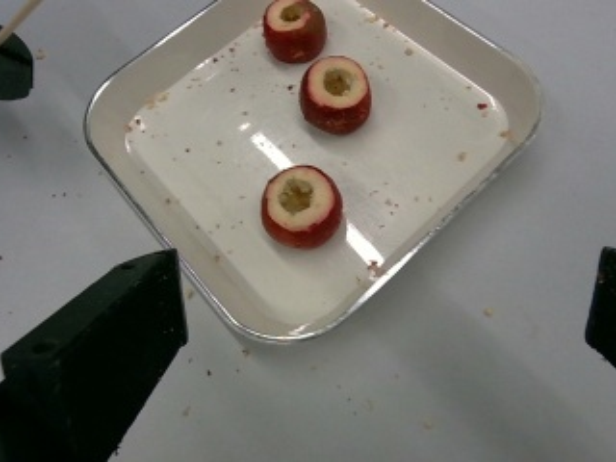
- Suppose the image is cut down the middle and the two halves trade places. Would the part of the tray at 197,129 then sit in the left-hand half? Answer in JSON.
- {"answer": "no"}
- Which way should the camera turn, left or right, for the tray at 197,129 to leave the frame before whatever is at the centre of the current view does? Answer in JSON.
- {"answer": "right"}
